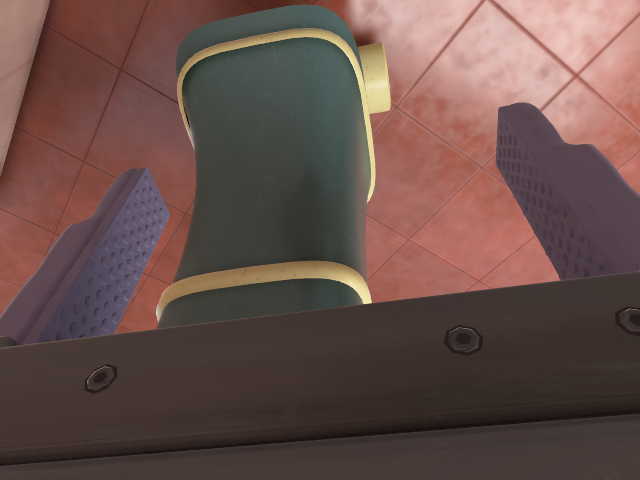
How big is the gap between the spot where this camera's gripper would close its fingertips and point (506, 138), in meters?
0.057

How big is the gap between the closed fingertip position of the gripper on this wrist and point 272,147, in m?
0.621

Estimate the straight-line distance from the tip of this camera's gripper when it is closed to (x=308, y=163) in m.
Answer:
0.580

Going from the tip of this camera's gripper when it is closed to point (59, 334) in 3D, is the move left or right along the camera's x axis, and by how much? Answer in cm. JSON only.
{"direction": "left", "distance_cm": 5.7}

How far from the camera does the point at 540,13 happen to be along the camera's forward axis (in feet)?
3.326

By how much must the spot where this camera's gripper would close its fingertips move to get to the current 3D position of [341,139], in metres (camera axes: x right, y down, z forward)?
(0.035, -0.141, 0.611)

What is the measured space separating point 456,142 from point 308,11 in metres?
0.578

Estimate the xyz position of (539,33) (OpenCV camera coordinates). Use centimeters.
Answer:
(49.2, -46.3, 103.9)

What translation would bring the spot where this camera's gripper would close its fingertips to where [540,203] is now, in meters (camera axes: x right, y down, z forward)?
(0.053, 0.016, -0.039)

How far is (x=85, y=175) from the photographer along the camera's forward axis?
128.9cm

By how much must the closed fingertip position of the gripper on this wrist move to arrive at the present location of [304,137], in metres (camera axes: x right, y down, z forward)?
(-0.025, -0.142, 0.602)

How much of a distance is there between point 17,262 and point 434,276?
134.7 centimetres

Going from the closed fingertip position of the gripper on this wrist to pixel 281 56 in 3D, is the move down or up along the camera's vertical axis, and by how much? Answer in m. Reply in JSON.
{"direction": "up", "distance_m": 0.290}

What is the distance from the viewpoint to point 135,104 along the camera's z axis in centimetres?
115.9

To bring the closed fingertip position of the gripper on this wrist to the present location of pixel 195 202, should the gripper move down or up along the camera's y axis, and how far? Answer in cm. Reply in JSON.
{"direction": "up", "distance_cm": 3.6}

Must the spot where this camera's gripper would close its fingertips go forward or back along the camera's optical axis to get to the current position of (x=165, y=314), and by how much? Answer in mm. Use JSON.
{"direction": "forward", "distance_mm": 417}

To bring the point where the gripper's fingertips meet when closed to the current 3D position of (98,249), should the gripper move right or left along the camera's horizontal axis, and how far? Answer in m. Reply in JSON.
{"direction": "left", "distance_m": 0.057}

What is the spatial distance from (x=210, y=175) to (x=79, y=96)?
0.626 meters

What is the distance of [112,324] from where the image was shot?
0.121 m

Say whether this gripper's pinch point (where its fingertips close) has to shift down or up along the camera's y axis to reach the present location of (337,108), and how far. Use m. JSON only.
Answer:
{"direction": "up", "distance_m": 0.198}
